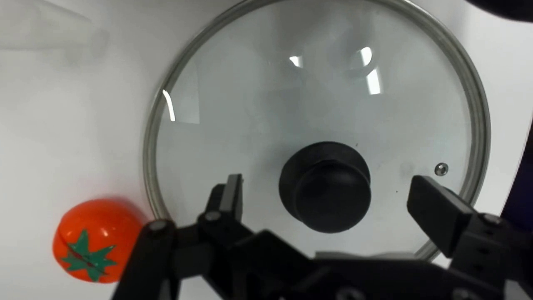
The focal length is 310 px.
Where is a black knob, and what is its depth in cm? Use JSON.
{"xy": [325, 178], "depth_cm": 19.7}
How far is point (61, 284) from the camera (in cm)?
26.8
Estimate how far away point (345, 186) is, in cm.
19.7
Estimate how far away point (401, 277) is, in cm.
8.9
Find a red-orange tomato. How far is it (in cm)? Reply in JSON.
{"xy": [98, 228], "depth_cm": 20.3}
